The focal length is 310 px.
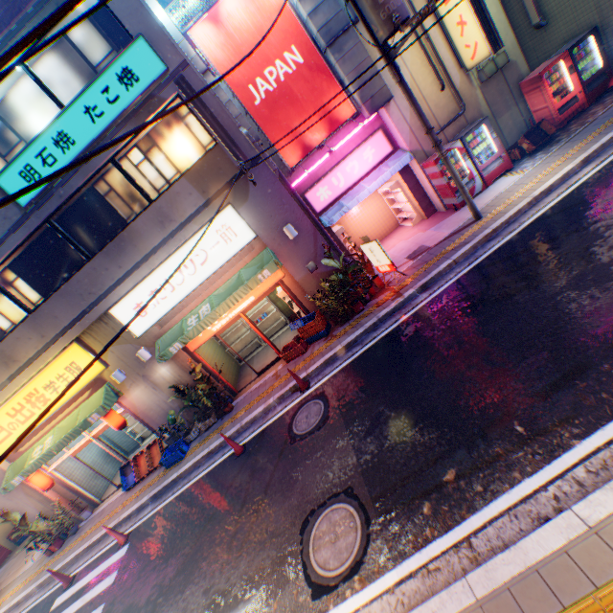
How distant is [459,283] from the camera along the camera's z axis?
8234 mm

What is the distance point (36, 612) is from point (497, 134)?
22.7 metres

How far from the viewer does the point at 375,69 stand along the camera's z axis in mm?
10148

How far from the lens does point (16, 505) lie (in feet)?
39.0

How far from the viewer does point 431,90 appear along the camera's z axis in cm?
1093

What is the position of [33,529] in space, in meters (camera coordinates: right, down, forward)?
(-10.16, 8.28, 11.39)

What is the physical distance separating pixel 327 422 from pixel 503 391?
153 inches

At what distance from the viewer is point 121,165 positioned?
9094mm

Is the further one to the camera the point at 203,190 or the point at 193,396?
the point at 193,396

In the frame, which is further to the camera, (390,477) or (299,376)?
(299,376)

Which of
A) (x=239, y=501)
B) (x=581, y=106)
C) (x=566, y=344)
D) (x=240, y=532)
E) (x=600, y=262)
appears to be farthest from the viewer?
(x=581, y=106)

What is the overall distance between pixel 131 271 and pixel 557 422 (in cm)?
1101

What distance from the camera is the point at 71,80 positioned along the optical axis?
874 cm

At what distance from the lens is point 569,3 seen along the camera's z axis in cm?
1032

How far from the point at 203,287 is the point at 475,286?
27.7 ft

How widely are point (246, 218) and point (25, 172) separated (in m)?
6.22

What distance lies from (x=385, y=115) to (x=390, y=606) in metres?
13.1

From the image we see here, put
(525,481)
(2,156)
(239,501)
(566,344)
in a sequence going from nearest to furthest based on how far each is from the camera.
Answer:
(525,481), (566,344), (239,501), (2,156)

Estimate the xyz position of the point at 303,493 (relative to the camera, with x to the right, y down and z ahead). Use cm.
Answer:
(-7, 380, 622)

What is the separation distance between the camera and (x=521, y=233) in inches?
319

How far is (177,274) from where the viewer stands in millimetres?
10141

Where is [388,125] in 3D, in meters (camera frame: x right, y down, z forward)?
(3.06, -6.75, 11.46)
